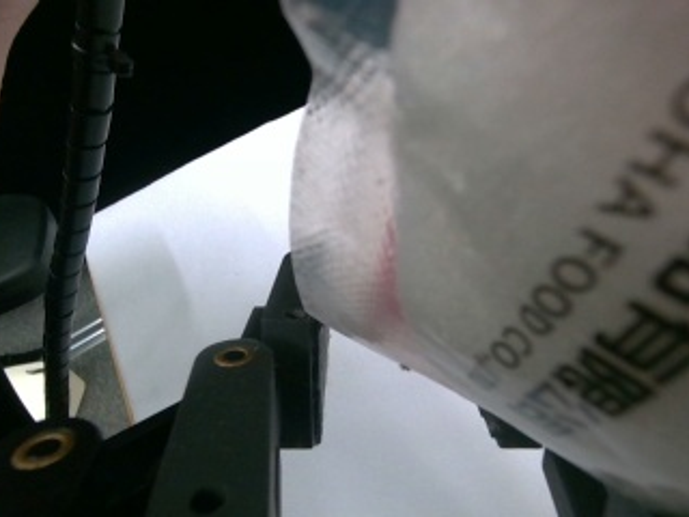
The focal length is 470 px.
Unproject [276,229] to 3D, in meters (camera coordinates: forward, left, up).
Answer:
(0.326, 0.047, 0.020)

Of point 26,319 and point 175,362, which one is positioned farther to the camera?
point 26,319

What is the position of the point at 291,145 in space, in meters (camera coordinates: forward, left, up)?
(0.386, 0.043, 0.093)

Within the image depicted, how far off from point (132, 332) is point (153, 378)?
43 mm

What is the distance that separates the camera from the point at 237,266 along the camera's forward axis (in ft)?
1.03

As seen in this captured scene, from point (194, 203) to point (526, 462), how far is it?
29.1 cm

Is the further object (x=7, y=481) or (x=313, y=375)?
(x=313, y=375)

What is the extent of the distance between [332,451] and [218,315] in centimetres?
11.6

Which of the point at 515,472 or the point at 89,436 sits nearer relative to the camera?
the point at 89,436

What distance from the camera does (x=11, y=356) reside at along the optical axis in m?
1.25

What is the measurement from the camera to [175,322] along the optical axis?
296mm

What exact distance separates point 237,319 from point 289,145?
0.548 feet

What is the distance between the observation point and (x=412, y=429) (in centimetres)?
21.5

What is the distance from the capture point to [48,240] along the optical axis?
252 millimetres

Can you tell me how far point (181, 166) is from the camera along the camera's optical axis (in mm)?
412

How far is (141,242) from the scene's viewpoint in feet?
1.17

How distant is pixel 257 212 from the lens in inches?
13.51

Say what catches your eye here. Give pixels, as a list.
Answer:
- packet (569, 194)
